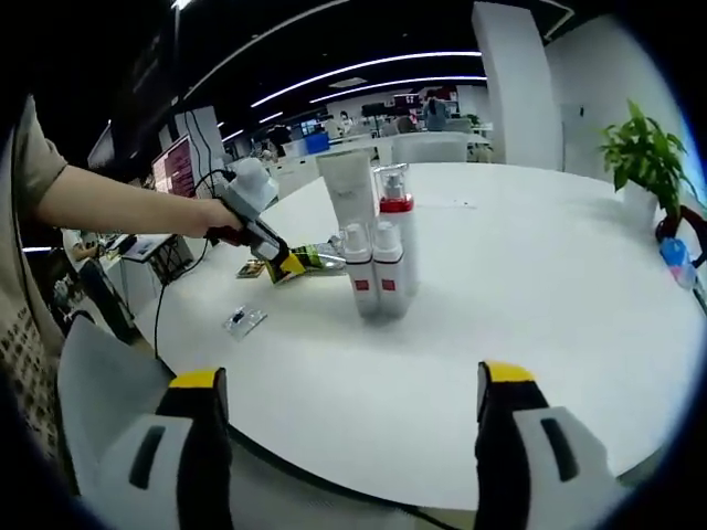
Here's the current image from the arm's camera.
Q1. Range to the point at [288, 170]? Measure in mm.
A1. ~2841 mm

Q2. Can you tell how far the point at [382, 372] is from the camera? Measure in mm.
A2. ~219 mm

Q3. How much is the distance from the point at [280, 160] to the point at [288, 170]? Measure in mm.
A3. ~305 mm

